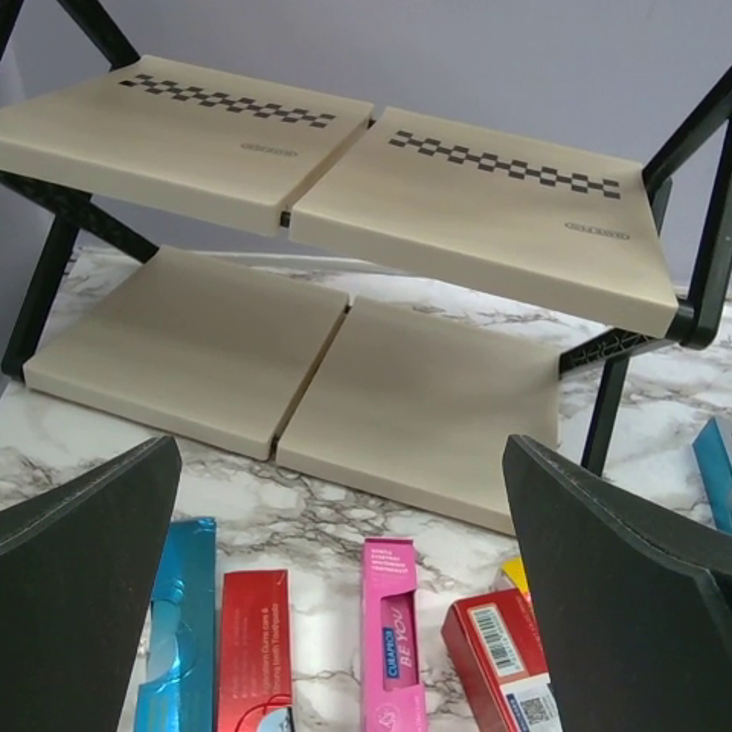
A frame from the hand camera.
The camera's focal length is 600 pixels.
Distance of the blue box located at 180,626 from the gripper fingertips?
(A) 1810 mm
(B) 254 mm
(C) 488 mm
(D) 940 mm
(B)

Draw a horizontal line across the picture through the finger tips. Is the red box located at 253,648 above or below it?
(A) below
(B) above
(A)

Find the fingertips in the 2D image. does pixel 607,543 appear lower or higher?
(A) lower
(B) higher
(A)

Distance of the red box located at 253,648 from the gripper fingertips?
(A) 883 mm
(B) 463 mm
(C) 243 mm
(C)

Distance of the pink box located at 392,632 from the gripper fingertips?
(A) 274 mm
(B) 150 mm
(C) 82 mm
(A)

